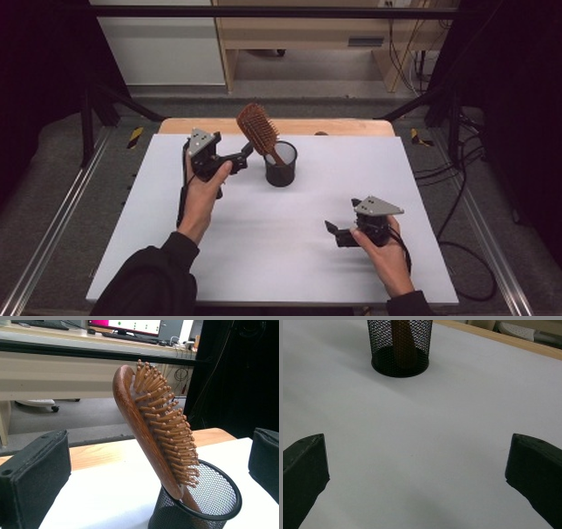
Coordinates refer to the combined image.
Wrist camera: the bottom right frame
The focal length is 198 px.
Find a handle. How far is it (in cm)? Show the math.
Position in the image: (404, 342)
Opposite edges: (393, 345), (414, 342)
Apparent span = sqrt((414 - 393)**2 + (345 - 342)**2) = 21 px
Actual span ~ 2.5 cm
Distance from the camera = focal length * actual span / apparent span = 198 * 2.5 / 21 = 23.6 cm
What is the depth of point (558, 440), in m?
0.192
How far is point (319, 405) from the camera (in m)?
0.225
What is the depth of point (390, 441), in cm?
19.0
